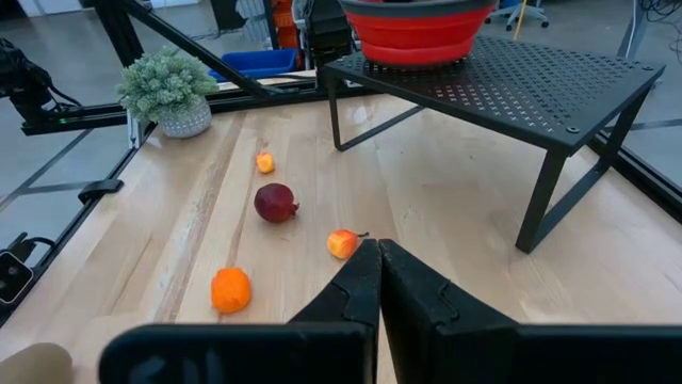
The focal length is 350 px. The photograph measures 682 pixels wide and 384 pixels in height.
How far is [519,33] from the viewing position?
3.46 m

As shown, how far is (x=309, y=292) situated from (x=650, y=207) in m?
0.40

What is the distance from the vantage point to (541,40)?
325.3 centimetres

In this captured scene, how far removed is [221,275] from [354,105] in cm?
45.2

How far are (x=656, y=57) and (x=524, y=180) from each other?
11.346ft

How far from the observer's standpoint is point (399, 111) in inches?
25.11

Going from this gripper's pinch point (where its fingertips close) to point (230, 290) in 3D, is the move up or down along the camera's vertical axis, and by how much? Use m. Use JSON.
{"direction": "down", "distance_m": 0.074}

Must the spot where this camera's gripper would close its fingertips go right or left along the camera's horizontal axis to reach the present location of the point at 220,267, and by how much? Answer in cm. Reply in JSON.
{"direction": "left", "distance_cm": 14.8}

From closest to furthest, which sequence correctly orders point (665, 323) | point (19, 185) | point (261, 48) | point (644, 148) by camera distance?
point (665, 323) < point (644, 148) < point (19, 185) < point (261, 48)

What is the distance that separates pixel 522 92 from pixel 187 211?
43.3cm

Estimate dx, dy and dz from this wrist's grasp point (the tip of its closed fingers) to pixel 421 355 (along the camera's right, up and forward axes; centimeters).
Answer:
(0.4, -1.1, -4.6)

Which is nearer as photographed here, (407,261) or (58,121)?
(407,261)

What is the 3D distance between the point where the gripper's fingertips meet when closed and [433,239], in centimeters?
29.6

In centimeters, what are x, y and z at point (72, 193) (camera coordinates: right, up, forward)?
(-164.6, 0.6, 208.0)

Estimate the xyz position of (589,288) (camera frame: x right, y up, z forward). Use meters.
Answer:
(0.234, -0.089, 0.321)

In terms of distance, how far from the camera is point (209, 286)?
366 mm

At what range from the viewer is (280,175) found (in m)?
0.52

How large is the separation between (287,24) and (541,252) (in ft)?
8.91

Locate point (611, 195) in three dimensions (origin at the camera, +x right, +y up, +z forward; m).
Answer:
(0.327, -0.001, 0.413)

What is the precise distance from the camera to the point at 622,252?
34.8cm

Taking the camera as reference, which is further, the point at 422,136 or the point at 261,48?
the point at 261,48

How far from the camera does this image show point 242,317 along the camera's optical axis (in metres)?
0.33

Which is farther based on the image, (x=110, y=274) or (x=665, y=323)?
(x=110, y=274)

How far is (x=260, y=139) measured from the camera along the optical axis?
609 mm

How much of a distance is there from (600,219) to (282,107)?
0.56 metres

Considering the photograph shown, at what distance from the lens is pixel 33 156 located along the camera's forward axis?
252.6cm

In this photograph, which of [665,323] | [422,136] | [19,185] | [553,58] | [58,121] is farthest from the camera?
[19,185]
